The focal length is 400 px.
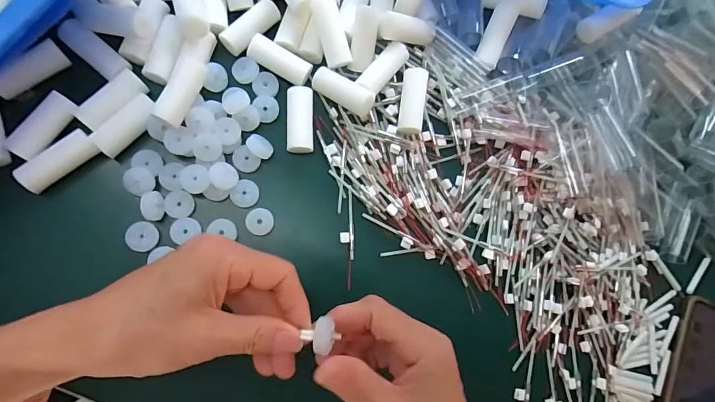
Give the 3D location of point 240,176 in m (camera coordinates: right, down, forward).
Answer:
(-0.092, -0.019, 0.310)

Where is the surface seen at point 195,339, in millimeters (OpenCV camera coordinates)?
(-83, 71, 203)

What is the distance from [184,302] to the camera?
198 millimetres

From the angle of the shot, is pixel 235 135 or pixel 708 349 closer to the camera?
pixel 235 135

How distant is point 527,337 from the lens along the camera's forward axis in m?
0.333

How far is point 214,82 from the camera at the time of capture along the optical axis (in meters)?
0.308

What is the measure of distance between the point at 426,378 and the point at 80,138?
11.09 inches

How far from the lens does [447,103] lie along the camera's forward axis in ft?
1.120

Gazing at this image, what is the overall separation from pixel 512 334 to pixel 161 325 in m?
0.272

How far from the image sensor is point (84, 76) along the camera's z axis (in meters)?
0.291

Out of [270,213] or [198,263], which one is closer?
[198,263]

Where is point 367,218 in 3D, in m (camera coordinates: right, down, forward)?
(0.008, 0.014, 0.322)

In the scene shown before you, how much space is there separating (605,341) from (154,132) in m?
0.408

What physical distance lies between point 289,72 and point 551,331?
0.308 m

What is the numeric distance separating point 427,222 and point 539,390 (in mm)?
168

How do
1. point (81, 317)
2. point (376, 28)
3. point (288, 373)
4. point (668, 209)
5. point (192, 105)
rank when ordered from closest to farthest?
1. point (81, 317)
2. point (288, 373)
3. point (192, 105)
4. point (376, 28)
5. point (668, 209)

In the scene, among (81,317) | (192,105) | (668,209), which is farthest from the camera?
(668,209)

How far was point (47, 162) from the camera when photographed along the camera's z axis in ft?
0.900

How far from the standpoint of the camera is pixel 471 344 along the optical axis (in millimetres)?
322

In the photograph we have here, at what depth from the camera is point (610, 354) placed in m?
0.342

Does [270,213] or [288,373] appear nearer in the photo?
[288,373]

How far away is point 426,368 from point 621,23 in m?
0.338

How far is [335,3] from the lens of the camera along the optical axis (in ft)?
1.027
